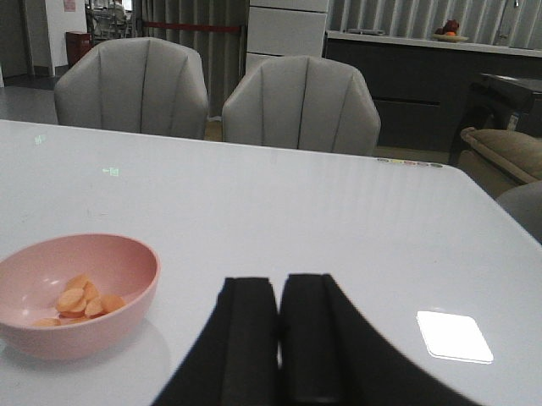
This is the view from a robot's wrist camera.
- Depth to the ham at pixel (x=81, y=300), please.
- 37.3 cm or so.
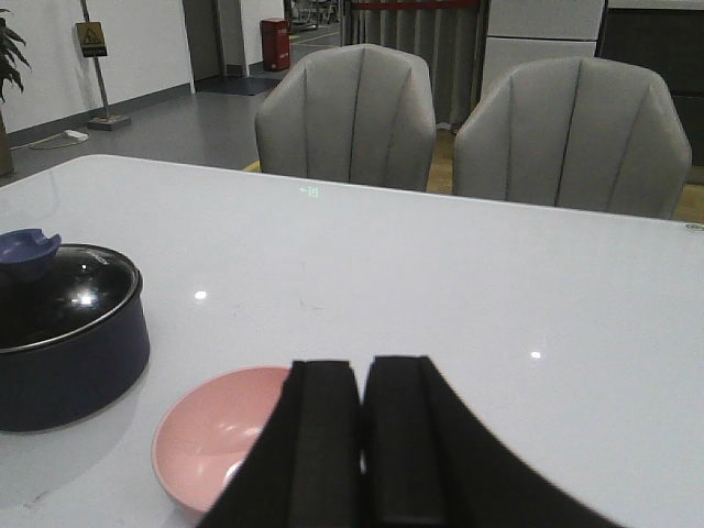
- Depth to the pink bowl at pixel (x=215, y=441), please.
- 41.5 cm or so.
